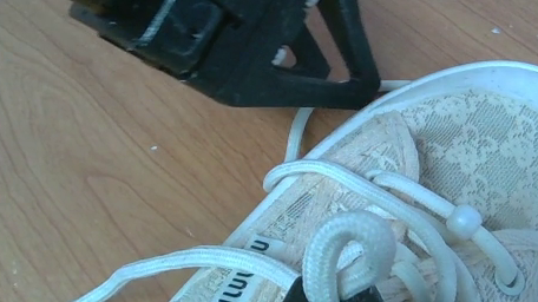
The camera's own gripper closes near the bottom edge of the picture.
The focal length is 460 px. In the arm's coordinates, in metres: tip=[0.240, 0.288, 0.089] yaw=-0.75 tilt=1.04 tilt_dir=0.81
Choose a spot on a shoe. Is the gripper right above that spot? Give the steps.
Shoe: pixel (491, 161)
Spot straight below the gripper: (330, 299)
Gap right in the picture ≈ 0.055 m
Gap up in the picture ≈ 0.055 m
Picture right, in the arm's axes = (cos(yaw), sin(yaw)) = (cos(-0.75), sin(-0.75)) = (0.732, -0.682)
Picture up, in the arm's axes = (-sin(yaw), cos(yaw)) = (0.682, 0.732)
Move = gap right × picture right + gap up × picture up = 0.055 × (0.732, -0.682) + 0.055 × (0.682, 0.732) = (0.078, 0.003) m
New position = tip + move = (0.240, 0.288) + (0.078, 0.003) = (0.318, 0.291) m
Length of the move = √(0.078² + 0.003²) = 0.078 m
Lined up (within 0.02 m)? 0.078 ≥ 0.02, so no
